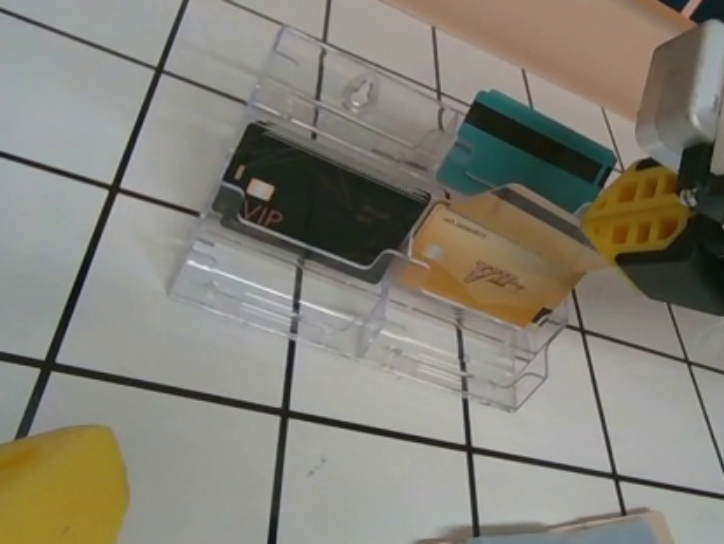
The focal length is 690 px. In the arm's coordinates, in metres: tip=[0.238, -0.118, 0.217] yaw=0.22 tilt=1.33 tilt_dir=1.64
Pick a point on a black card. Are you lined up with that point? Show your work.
Black card: at (289, 196)
Where the gripper would land, going straight down: below the picture
Error right in the picture ≈ 0.000 m
Error up in the picture ≈ 0.199 m
Picture right, in the arm's axes = (cos(yaw), sin(yaw)) = (cos(0.22), sin(0.22)) = (0.976, 0.218)
Picture up, in the arm's axes = (-sin(yaw), cos(yaw)) = (-0.218, 0.976)
Move = error right · picture right + error up · picture up = 0.000 · (0.976, 0.218) + 0.199 · (-0.218, 0.976) = (-0.043, 0.194) m
New position = tip + move = (0.238, -0.118) + (-0.043, 0.194) = (0.195, 0.076) m
Length of the move = √((-0.043)² + 0.194²) = 0.199 m
Lined up (within 0.02 m)? 0.199 ≥ 0.02, so no
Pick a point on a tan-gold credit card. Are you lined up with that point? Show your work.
Tan-gold credit card: at (480, 270)
Where the gripper would land, going straight down: below the picture
Error right in the picture ≈ 0.107 m
Error up in the picture ≈ 0.203 m
Picture right, in the arm's axes = (cos(yaw), sin(yaw)) = (cos(0.22), sin(0.22)) = (0.976, 0.218)
Picture up, in the arm's axes = (-sin(yaw), cos(yaw)) = (-0.218, 0.976)
Move = error right · picture right + error up · picture up = 0.107 · (0.976, 0.218) + 0.203 · (-0.218, 0.976) = (0.060, 0.221) m
New position = tip + move = (0.238, -0.118) + (0.060, 0.221) = (0.298, 0.103) m
Length of the move = √(0.060² + 0.221²) = 0.229 m
Lined up (within 0.02 m)? 0.229 ≥ 0.02, so no
